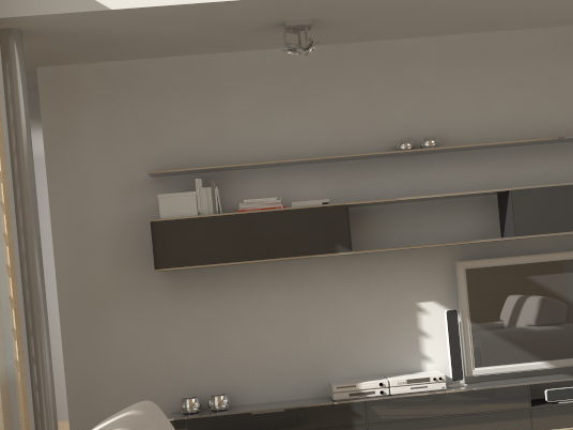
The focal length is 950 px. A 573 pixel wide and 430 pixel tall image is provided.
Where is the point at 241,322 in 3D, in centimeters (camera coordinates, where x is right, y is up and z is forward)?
(-29, -68, 600)

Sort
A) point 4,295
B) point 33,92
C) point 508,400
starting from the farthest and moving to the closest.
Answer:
point 33,92 > point 508,400 > point 4,295

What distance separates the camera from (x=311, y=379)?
5989mm

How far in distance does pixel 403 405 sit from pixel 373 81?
81.3 inches

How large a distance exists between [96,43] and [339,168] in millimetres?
1670

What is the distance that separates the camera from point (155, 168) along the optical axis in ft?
19.8

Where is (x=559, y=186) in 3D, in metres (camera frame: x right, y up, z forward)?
(1.68, 0.17, 5.83)

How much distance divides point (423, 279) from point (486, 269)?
1.33 ft

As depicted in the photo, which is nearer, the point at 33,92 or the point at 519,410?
the point at 519,410

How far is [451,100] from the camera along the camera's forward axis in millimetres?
6146

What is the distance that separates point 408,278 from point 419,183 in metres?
0.62

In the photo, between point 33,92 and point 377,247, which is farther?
point 33,92

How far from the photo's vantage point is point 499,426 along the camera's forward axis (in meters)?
5.71

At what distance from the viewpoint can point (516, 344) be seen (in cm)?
596

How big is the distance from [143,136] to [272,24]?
1.14 metres

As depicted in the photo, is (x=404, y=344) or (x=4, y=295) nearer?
(x=4, y=295)

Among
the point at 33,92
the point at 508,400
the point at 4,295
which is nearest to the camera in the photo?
the point at 4,295

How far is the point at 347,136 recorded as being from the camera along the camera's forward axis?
611cm

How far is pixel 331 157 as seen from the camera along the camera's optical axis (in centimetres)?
589

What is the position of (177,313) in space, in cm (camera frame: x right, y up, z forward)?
(-69, -63, 599)

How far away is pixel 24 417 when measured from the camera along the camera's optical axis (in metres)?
4.64

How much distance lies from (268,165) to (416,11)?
50.7 inches

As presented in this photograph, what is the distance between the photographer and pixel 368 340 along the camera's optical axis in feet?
19.7
